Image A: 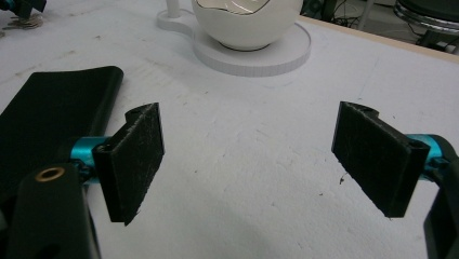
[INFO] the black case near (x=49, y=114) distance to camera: 213 millimeters.
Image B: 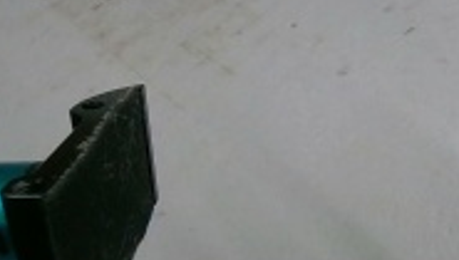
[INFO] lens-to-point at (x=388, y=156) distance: 166 millimeters.
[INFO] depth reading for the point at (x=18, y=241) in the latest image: 75 millimeters.
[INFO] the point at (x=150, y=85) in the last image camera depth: 204 millimeters.
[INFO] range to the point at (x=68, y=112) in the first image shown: 214 millimeters.
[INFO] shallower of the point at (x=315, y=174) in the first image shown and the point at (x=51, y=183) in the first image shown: The point at (x=51, y=183) in the first image shown.
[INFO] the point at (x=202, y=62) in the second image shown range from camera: 206 millimeters.
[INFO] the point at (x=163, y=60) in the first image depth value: 314 millimeters.
